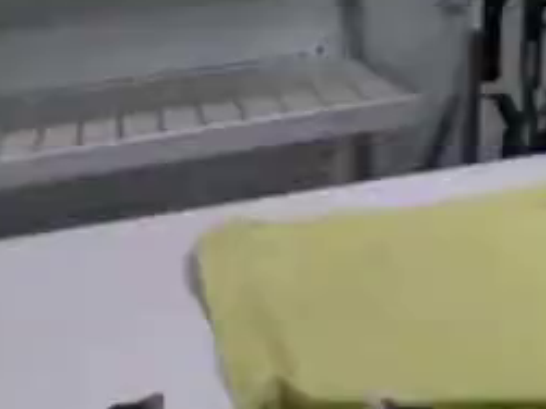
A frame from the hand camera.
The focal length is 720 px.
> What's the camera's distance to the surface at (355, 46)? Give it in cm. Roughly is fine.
132 centimetres
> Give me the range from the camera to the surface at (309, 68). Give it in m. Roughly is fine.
1.25 metres
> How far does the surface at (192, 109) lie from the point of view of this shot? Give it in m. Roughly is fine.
1.08 metres
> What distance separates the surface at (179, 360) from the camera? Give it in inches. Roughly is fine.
13 inches
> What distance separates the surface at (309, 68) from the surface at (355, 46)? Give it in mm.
121 millimetres
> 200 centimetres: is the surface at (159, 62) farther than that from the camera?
no
